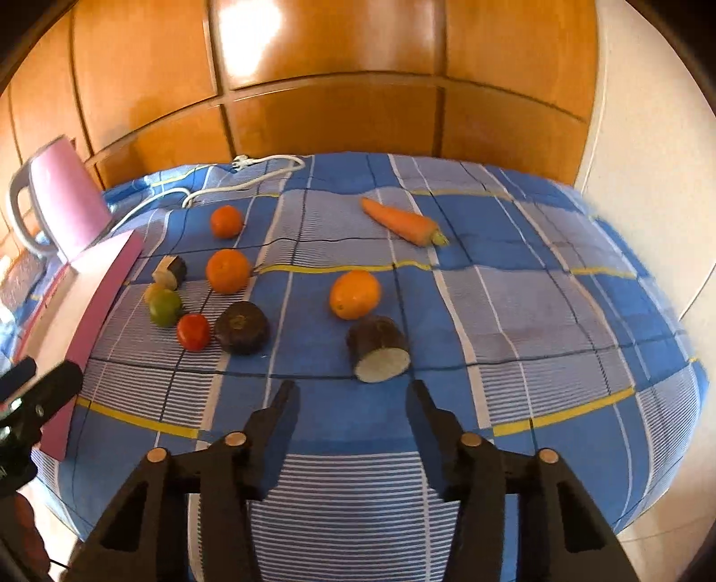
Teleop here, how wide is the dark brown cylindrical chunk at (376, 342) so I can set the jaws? The dark brown cylindrical chunk at (376, 342): about 3.5 centimeters.
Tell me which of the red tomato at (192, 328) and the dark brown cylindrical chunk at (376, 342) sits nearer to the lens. The dark brown cylindrical chunk is closest.
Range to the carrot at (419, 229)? I'd estimate 25.1 centimeters.
